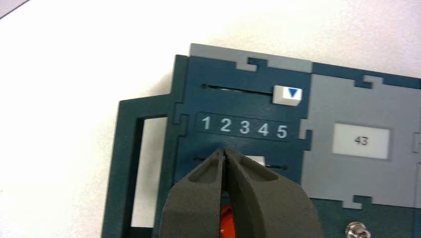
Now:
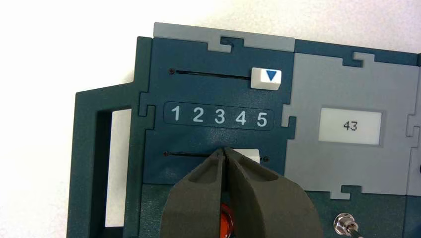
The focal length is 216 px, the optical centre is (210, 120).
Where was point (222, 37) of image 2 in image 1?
[249, 58]
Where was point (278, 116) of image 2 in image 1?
[296, 129]
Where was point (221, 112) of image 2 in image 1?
[245, 124]
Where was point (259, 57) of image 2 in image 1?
[280, 77]
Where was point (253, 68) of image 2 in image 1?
[275, 86]
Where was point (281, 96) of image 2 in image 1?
[300, 112]
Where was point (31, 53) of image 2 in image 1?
[69, 64]
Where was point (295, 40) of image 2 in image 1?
[312, 63]
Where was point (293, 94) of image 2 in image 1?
[310, 110]
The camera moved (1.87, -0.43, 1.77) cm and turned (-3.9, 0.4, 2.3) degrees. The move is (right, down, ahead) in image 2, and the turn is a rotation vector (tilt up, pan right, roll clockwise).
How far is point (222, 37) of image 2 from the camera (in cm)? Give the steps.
Same point in image 1: (249, 58)
Lens distortion: small
With the camera's turn undone = (249, 58) rotated by (3.9, -0.4, -2.3) degrees = (245, 40)
Parallax in x = 245 - 222 = 23 px
Pixels from centre = 245 - 210 = 35 px
Depth = (focal length * move right - pixels from centre * move ahead) / parallax = (216 * 1.87 - 35 * 1.77) / 23 = (403.92 - 61.95) / 23 = 341.97 / 23 = 14.9 cm
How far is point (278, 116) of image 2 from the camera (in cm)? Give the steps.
Same point in image 1: (296, 129)
Lens distortion: small
With the camera's turn undone = (296, 129) rotated by (3.9, -0.4, -2.3) degrees = (294, 111)
Parallax in x = 294 - 278 = 16 px
Pixels from centre = 294 - 210 = 84 px
Depth = (focal length * move right - pixels from centre * move ahead) / parallax = (216 * 1.87 - 84 * 1.77) / 16 = (403.92 - 148.68) / 16 = 255.24 / 16 = 16.0 cm
